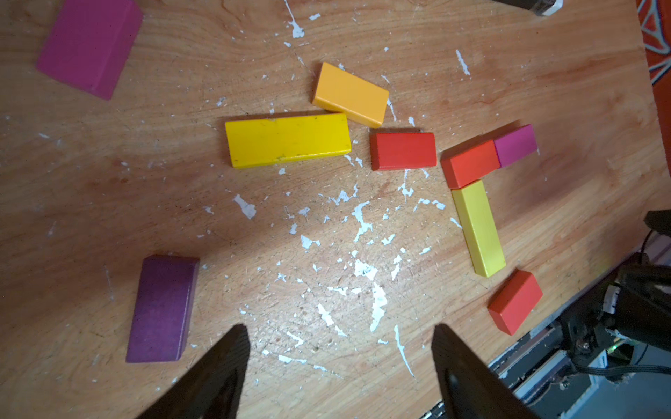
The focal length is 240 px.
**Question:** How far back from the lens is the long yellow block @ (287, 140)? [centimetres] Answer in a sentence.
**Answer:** The range from the camera to the long yellow block @ (287, 140) is 17.3 cm.

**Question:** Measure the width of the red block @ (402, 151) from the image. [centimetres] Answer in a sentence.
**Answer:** The breadth of the red block @ (402, 151) is about 2.9 cm.

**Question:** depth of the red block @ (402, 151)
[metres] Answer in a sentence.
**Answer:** The depth of the red block @ (402, 151) is 0.204 m.

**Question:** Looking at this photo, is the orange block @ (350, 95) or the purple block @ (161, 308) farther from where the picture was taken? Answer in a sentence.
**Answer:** Between the purple block @ (161, 308) and the orange block @ (350, 95), the one that lies farther from the camera is the orange block.

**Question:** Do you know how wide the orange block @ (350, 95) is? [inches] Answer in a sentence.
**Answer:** The physical width of the orange block @ (350, 95) comes out to 1.2 in.

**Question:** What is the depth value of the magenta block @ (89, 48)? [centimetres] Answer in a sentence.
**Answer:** In camera coordinates, the magenta block @ (89, 48) has a depth of 13.7 cm.

